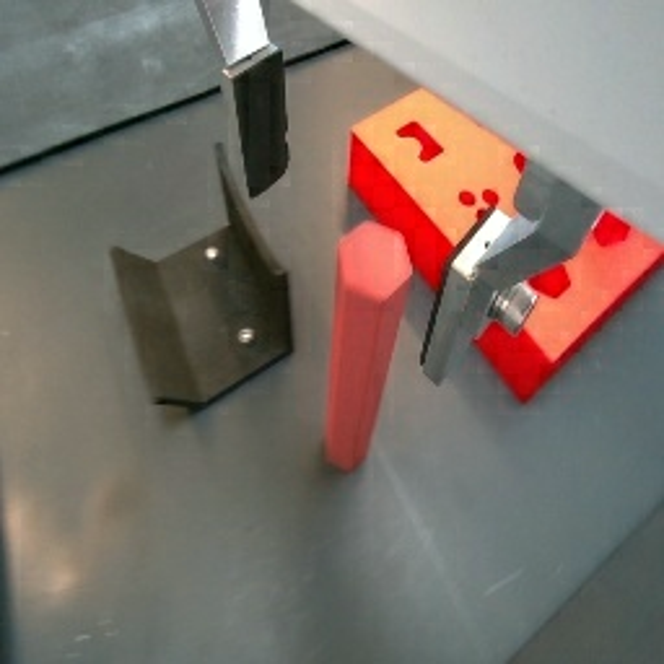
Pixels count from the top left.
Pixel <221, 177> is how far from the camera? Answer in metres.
0.335
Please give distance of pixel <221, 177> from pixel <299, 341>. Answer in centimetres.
12.1
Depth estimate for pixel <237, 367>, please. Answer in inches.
12.4
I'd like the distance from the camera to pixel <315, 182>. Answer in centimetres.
41.5
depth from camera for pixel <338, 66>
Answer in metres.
0.506
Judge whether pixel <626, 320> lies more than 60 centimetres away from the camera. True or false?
False
